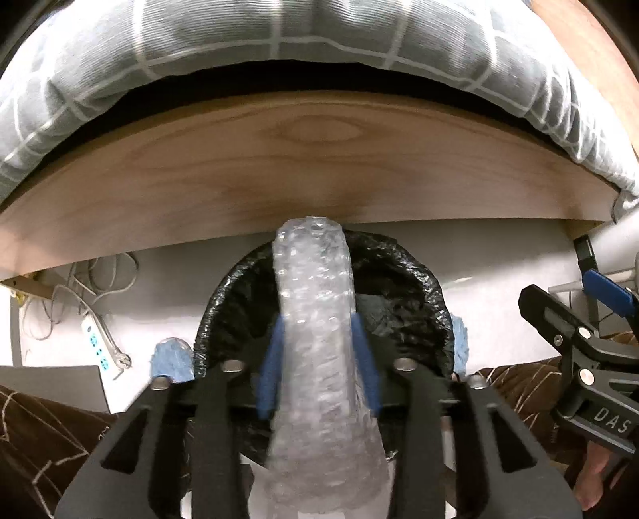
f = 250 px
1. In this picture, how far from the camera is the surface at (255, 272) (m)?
0.258 meters
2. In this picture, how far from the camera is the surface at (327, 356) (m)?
0.100 meters
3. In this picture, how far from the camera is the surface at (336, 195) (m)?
0.208 meters
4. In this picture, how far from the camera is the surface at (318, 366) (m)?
0.098 meters
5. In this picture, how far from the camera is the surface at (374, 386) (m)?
0.071 meters
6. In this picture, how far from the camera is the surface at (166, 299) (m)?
0.468 meters
